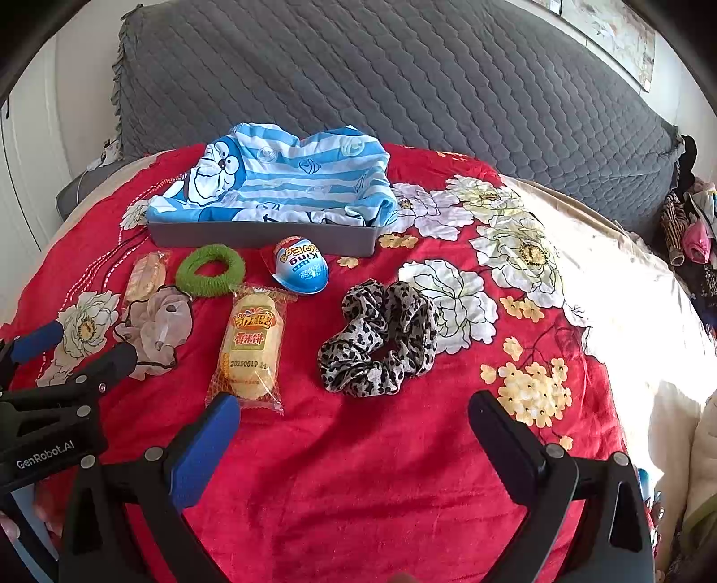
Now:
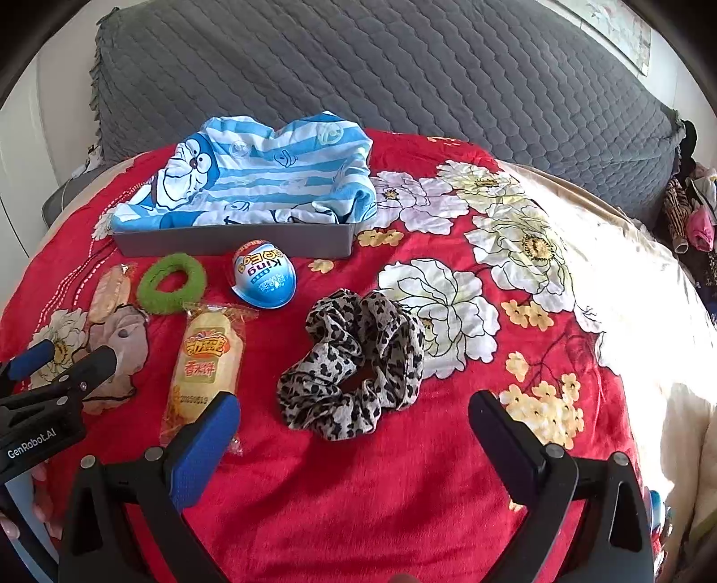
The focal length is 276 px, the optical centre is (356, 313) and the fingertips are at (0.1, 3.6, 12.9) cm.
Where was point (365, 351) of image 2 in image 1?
[389, 329]
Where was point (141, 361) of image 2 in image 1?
[185, 335]
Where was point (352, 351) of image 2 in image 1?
[381, 326]
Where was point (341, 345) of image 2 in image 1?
[372, 322]
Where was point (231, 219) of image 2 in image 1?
[269, 217]
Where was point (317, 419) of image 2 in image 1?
[354, 378]
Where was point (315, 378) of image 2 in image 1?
[352, 346]
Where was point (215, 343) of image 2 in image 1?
[263, 318]
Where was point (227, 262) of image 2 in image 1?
[267, 253]
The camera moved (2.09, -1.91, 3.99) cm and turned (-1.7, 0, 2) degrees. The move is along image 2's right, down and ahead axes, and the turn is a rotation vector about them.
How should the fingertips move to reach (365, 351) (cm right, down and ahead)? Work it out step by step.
Match in image 1: (389, 329)
Lens distortion: small
With the camera's turn undone = (389, 329) rotated by (1.7, 0, -2) degrees = (389, 320)
Parallax in y = 320 − 351 = -31 px
Pixels from centre = 320 − 313 = 7 px
Depth = (focal length × move down − pixels from centre × move ahead) ÷ parallax = (276 × (-1.91) − 7 × 3.99) ÷ (-31) = (-527.16 − 27.93) ÷ (-31) = -555.09 ÷ (-31) = 17.9 cm
Right of the camera = (x − centre x) × depth ÷ focal length = (365 − 356) × 17.9 ÷ 276 = 0.6 cm
Down from the camera = (y − centre y) × depth ÷ focal length = (351 − 313) × 17.9 ÷ 276 = 2.5 cm
From the fingertips = (right, down, depth) − fingertips = (0.6, 2.5, 17.9) − (0.1, 3.6, 12.9) = (0.5, -1.1, 5.0) cm
Between the fingers? no
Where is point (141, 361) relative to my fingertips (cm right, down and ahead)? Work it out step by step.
Match in image 1: (185, 335)
Lens distortion: too large to triangulate
Estimated depth ≈ 15.6 cm
Right of the camera ≈ -16.0 cm
Down from the camera ≈ 3.6 cm
From the fingertips = (right, down, depth) − fingertips = (-16.0, 3.6, 15.6) − (0.1, 3.6, 12.9) = (-16.1, 0.0, 2.7) cm
Between the fingers? no
